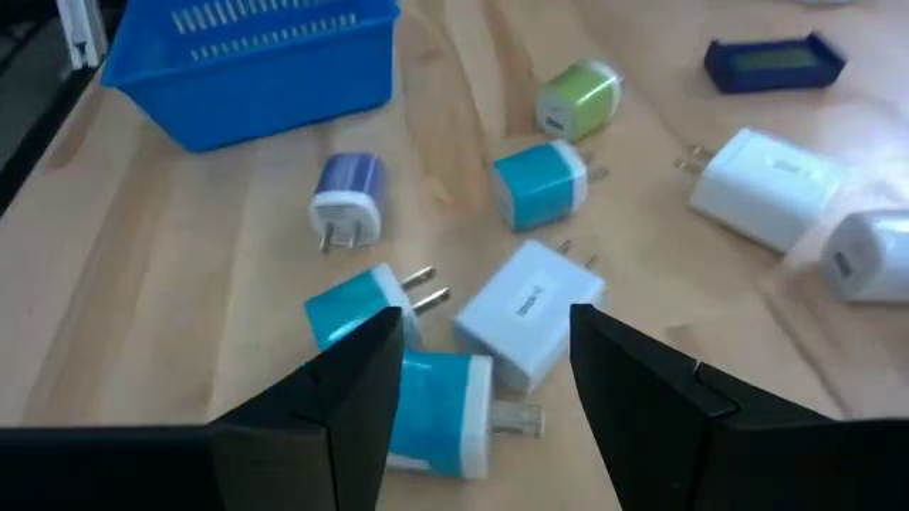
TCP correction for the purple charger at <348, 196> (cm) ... left: 5.5, up: 0.9
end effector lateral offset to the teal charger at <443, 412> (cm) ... left: 1.3
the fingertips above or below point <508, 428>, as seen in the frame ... above
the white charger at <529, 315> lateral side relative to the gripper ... right
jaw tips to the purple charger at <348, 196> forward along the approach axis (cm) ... 9.8
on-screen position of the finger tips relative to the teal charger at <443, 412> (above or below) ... above
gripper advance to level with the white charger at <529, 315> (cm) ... 4.8
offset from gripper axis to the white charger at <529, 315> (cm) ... right: 1.6, down: 2.2
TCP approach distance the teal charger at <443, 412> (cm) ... 1.8
